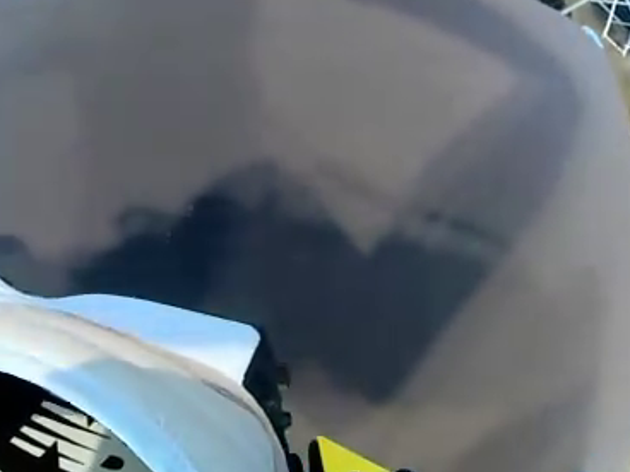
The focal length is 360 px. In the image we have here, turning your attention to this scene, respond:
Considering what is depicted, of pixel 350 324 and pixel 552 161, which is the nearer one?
pixel 350 324

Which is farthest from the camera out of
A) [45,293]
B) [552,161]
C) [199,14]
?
[552,161]

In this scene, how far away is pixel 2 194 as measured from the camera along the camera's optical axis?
18.2cm

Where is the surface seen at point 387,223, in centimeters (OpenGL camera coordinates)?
(5.1, 1.0, -25.2)

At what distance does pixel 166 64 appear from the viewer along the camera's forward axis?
224 mm

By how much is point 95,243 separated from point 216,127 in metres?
0.109

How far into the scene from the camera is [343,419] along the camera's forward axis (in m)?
0.227

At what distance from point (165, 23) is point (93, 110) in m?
0.088

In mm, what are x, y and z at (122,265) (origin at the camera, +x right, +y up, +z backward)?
(-119, -15, -201)

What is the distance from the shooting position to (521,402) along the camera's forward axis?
274 millimetres

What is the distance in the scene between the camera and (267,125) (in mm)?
237

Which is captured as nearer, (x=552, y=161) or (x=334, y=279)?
(x=334, y=279)

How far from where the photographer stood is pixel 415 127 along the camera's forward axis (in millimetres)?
269

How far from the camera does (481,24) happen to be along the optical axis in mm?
317

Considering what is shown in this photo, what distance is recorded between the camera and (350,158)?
0.822 ft

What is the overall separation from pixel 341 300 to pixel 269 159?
10.4 cm

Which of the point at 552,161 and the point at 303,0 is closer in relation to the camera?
the point at 303,0

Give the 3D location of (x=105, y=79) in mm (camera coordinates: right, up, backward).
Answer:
(-144, 120, -211)

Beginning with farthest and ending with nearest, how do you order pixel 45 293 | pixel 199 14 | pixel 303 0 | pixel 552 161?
pixel 552 161 > pixel 303 0 > pixel 199 14 > pixel 45 293

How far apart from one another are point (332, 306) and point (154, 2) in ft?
0.905

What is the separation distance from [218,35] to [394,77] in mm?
139

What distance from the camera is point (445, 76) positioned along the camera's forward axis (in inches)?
11.32

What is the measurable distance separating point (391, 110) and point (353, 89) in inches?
1.28
